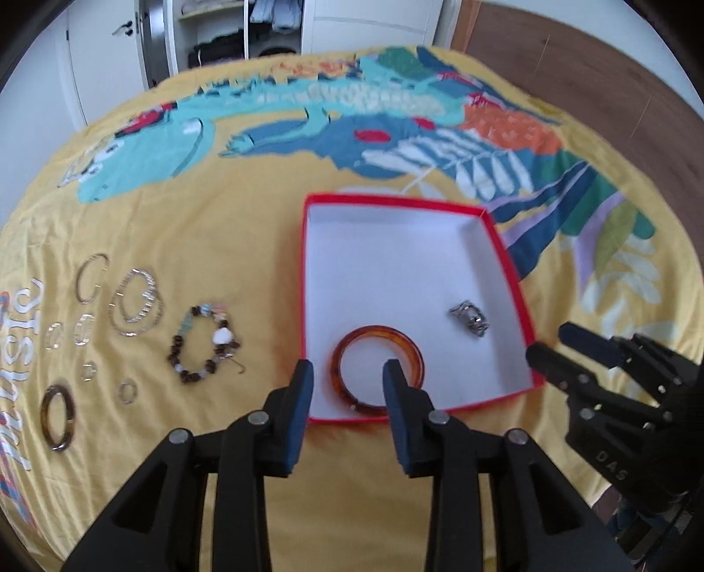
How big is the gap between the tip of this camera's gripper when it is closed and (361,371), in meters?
0.083

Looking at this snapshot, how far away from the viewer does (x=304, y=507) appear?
15.1 cm

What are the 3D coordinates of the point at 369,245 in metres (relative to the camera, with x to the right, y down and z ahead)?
(0.021, -0.053, 0.273)

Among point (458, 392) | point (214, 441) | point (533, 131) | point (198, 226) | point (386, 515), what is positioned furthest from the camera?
point (533, 131)

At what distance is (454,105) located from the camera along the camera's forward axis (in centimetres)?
50.5

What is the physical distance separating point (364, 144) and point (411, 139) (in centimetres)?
8.5

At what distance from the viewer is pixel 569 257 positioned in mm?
287

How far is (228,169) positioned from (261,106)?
0.245 m

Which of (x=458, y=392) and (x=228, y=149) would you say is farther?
(x=228, y=149)

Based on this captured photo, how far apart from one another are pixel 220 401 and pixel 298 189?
243mm

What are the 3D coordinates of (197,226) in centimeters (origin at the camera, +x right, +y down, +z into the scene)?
(-17.2, -8.0, 26.6)

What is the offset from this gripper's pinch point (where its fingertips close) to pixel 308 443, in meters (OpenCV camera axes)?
(-0.030, 0.073, 0.046)

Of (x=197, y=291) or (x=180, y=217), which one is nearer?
(x=197, y=291)

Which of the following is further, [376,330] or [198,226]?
[198,226]

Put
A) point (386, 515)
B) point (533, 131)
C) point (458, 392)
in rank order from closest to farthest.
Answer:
point (386, 515), point (458, 392), point (533, 131)

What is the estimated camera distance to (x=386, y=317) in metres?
0.236

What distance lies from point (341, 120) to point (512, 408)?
50.0 cm

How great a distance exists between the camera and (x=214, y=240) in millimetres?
259

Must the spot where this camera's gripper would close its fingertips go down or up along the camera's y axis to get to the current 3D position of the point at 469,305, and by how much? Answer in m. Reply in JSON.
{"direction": "up", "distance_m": 0.027}

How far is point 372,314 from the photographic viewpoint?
9.26 inches

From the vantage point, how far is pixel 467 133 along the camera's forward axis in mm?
447

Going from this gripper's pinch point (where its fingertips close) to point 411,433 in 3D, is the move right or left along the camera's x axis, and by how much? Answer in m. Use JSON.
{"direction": "right", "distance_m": 0.020}

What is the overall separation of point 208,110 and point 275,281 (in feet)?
1.660

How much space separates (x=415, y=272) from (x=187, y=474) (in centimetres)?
24.9

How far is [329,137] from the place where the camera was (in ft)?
1.225

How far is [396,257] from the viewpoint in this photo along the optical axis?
27.0cm

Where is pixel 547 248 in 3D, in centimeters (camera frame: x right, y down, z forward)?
(26.9, -6.6, 29.1)
